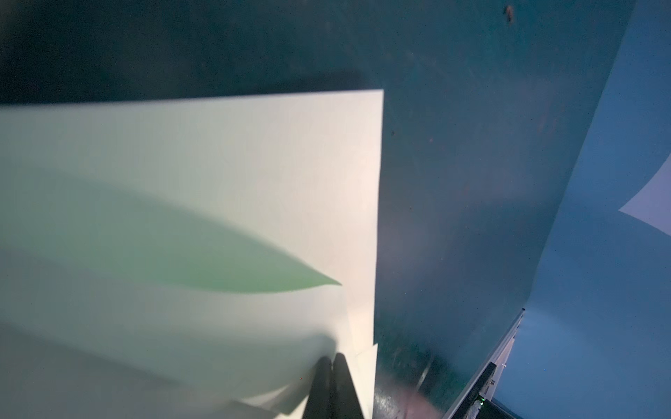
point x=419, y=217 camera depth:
11 cm
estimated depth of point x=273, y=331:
7 cm
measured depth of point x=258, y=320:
7 cm
